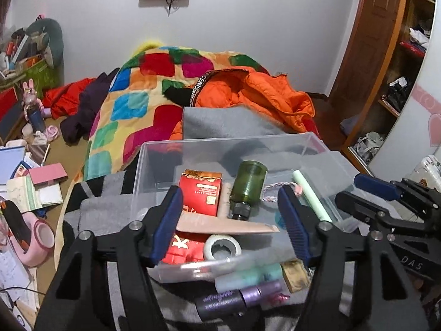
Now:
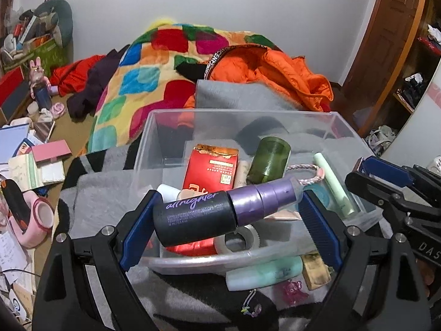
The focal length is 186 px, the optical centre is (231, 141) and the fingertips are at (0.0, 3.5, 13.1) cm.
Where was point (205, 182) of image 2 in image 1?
[193, 203]
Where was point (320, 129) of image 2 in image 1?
[300, 147]
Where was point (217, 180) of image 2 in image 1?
[203, 201]
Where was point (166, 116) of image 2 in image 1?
[157, 145]
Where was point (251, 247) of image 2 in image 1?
[235, 256]
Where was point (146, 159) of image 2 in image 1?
[141, 185]
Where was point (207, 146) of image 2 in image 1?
[194, 171]
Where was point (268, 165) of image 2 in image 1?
[248, 186]
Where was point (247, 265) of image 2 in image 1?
[233, 271]
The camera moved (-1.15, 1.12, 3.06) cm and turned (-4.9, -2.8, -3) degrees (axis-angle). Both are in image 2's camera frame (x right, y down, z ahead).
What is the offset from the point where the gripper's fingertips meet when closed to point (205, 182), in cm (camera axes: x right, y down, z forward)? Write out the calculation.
In image 1: (193, 203)
Lens distortion: small
Without the rotation = (193, 203) rotated by (4.9, 2.8, 3) degrees = (200, 184)
Disparity in x = 200 − 205 = -5 px, too small to triangulate
Depth ≈ 19.8 cm
Right of the camera = (x − centre x) × depth / focal length = (205 − 231) × 19.8 / 186 = -2.8 cm
Down from the camera = (y − centre y) × depth / focal length = (182 − 141) × 19.8 / 186 = 4.4 cm
Offset = (right, down, depth) − fingertips = (-2.8, 4.4, 19.8) − (0.0, 3.5, 13.1) = (-2.8, 0.9, 6.7) cm
Between the fingers? no
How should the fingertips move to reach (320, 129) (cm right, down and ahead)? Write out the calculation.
In image 1: (300, 147)
Lens distortion: too large to triangulate
Depth ≈ 25.8 cm
Right of the camera ≈ 13.5 cm
Down from the camera ≈ -1.8 cm
Offset = (right, down, depth) − fingertips = (13.5, -1.8, 25.8) − (0.0, 3.5, 13.1) = (13.5, -5.3, 12.7) cm
Between the fingers? no
